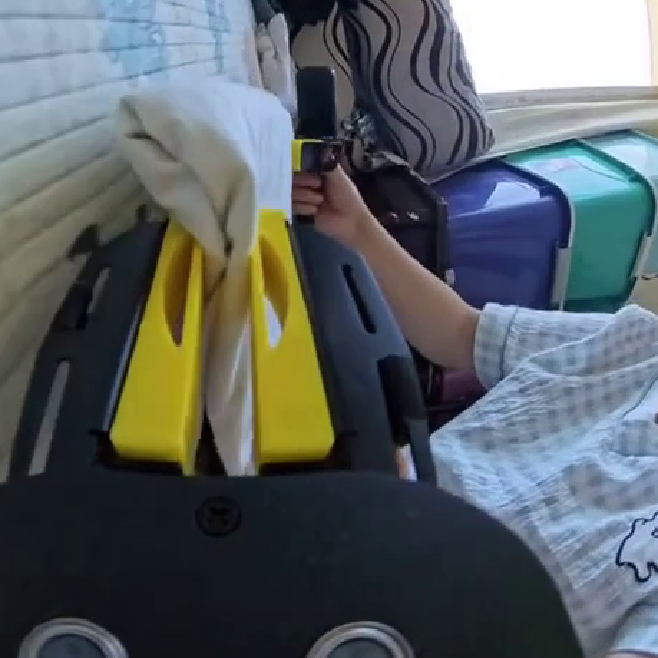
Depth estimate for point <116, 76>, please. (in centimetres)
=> 14.0cm
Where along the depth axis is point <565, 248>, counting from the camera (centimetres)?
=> 107.5cm
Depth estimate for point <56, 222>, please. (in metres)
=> 0.114m
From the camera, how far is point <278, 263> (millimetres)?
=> 99mm
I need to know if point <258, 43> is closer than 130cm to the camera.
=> yes
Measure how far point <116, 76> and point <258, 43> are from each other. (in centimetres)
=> 66.1cm
